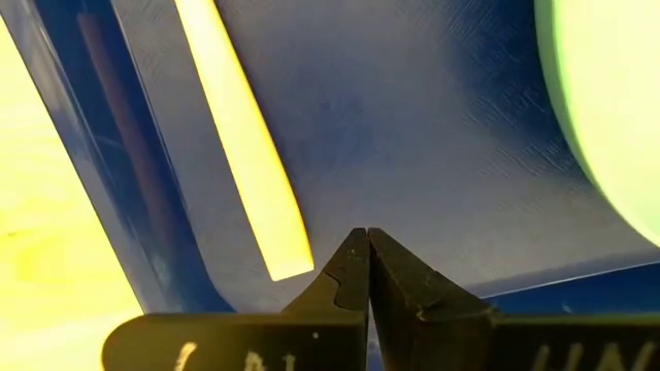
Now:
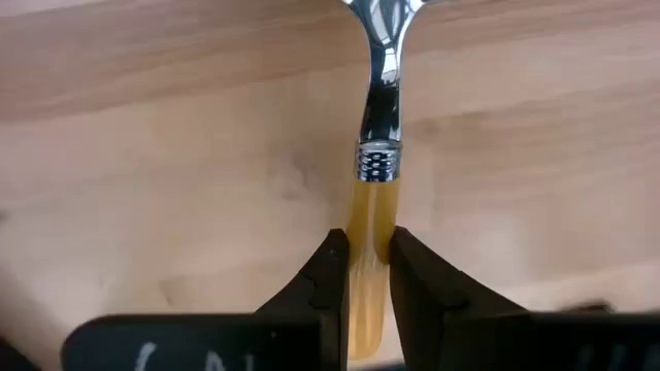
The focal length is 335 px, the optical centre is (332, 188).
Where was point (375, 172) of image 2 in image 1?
out of view
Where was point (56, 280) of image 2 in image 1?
out of view
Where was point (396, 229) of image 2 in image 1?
on the gripper
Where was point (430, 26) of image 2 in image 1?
out of view
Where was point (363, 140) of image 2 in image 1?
out of view
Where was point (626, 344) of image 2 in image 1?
on the gripper
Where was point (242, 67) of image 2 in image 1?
out of view
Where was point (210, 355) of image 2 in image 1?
on the gripper
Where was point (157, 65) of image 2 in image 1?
out of view
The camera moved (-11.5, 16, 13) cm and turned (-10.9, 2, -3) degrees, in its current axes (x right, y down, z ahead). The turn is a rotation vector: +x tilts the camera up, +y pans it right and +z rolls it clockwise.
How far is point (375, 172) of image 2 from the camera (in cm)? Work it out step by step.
Match in image 1: out of view, so can't triangulate
Depth by eye: about 9.2 cm
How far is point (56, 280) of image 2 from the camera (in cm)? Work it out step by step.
Match in image 1: out of view, so can't triangulate
Depth by eye: about 12.9 cm
